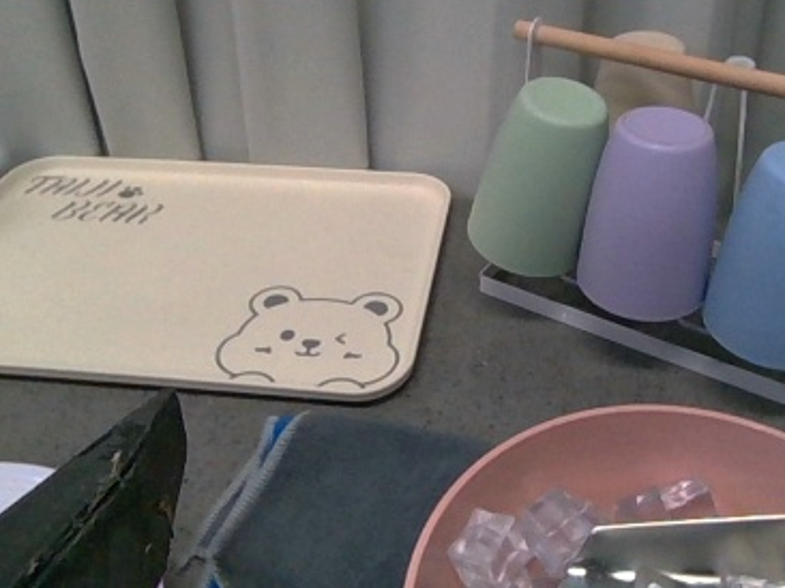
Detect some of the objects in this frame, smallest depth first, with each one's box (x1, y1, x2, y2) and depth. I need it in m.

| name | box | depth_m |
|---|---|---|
| clear ice cube | [519, 489, 603, 577] | 0.326 |
| purple cup | [577, 107, 719, 322] | 0.459 |
| green cup | [468, 77, 609, 277] | 0.499 |

